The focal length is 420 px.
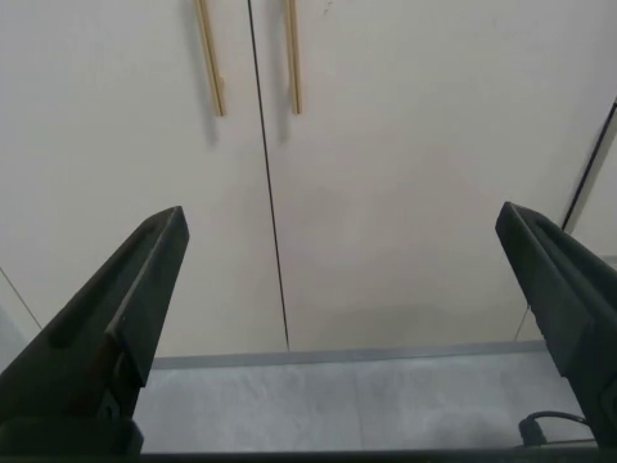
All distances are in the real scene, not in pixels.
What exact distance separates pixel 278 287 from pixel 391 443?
341 mm

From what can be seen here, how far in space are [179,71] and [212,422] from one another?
1.918 ft

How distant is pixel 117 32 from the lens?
1.338ft

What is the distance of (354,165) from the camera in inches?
19.81

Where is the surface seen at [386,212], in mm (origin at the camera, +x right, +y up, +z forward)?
(99, 24, 547)

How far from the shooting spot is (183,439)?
71.7 cm

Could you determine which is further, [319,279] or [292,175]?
[319,279]

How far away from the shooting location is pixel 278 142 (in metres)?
0.482

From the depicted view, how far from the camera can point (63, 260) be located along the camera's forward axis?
588mm

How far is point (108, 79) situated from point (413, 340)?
58.5 centimetres

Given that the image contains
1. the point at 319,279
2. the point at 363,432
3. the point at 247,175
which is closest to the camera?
the point at 247,175

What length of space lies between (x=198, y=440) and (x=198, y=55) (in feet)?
2.006

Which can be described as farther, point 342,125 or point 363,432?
point 363,432

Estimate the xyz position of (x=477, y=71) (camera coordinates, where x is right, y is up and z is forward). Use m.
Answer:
(0.174, 0.166, 0.436)

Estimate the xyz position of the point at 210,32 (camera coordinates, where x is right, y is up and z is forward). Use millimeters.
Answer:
(-89, 179, 381)

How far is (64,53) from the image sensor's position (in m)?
0.419

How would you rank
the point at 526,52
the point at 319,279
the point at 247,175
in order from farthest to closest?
the point at 319,279 > the point at 247,175 > the point at 526,52

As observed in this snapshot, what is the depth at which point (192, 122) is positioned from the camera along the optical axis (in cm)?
46.6

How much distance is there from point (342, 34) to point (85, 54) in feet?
0.836

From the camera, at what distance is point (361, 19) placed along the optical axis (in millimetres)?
404

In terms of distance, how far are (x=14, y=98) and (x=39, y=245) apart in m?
0.209

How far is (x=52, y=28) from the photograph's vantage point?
0.405 meters
